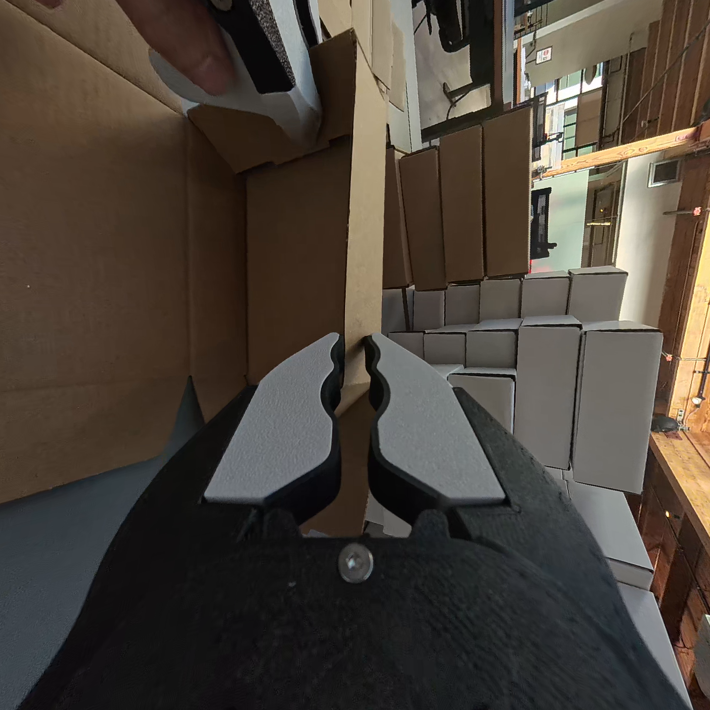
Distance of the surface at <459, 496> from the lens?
6.4 centimeters.
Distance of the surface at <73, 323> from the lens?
12.7 centimeters.
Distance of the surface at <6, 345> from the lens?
11.1 centimeters.
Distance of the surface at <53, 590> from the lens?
12.4 centimeters.
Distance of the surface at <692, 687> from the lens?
415.9 centimeters.
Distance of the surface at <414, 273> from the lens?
37.6 centimeters.
